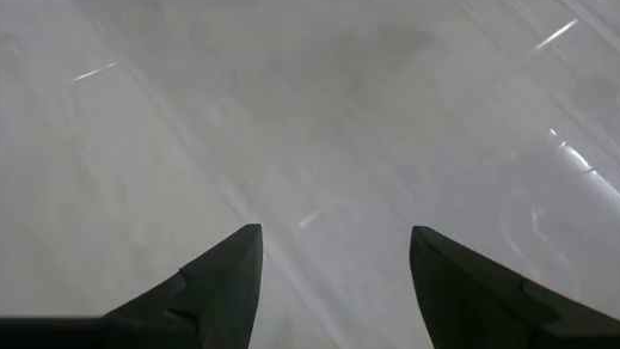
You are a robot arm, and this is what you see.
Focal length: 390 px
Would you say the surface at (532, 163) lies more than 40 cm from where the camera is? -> no
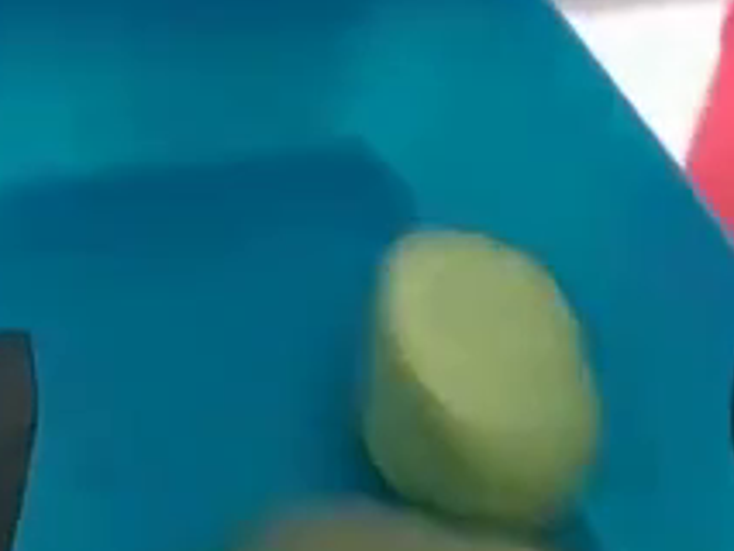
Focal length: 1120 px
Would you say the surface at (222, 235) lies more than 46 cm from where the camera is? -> no
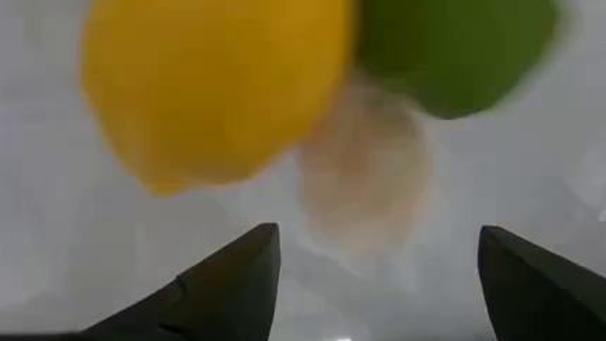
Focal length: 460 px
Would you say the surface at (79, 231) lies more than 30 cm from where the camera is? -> no
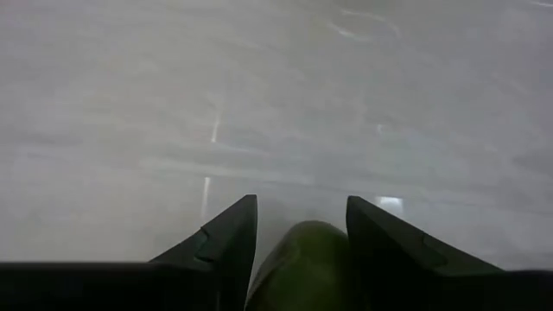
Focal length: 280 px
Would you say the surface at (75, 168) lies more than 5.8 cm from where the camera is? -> yes
